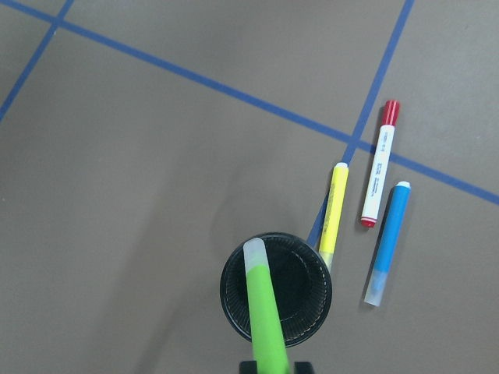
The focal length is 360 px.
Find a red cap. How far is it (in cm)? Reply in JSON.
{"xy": [392, 107], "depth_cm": 40.3}
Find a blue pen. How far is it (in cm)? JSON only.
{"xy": [402, 188], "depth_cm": 38.5}
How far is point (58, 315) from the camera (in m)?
0.387
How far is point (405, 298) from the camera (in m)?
0.376
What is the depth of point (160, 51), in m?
0.443
